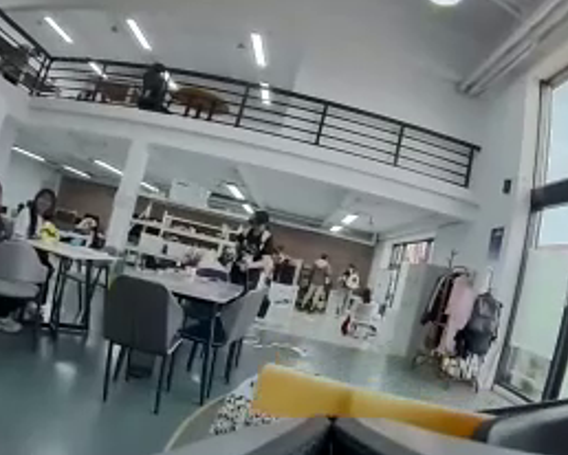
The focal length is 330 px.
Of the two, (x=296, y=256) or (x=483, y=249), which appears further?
(x=296, y=256)

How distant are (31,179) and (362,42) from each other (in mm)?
8332

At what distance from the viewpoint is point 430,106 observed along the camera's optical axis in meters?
5.181

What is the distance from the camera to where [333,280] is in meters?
7.299

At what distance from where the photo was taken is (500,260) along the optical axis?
3749mm

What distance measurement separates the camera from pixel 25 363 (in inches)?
74.84

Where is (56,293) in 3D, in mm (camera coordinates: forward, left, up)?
(2796, 2136, -576)

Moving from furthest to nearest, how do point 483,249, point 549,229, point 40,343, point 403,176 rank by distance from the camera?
point 403,176 > point 483,249 > point 549,229 > point 40,343

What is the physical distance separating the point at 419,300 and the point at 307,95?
3710 mm

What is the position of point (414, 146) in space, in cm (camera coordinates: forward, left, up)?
(512.0, -210.5, 135.9)

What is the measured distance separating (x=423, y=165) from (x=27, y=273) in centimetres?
521.9

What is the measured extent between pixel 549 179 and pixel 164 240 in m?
5.484

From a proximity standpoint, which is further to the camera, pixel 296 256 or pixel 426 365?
pixel 296 256

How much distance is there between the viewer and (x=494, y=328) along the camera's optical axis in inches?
122.79

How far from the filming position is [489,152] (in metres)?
4.602

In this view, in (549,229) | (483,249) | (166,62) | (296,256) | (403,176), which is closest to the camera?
(549,229)

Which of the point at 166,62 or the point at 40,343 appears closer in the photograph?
the point at 40,343

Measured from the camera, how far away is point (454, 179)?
5.037 m

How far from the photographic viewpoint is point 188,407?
6.417 feet

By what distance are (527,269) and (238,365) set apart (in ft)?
12.153

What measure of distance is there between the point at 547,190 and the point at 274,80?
663.6 centimetres

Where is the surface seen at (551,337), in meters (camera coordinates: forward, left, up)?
(2.880, -2.947, -1.186)

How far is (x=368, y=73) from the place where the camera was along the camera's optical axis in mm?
5275
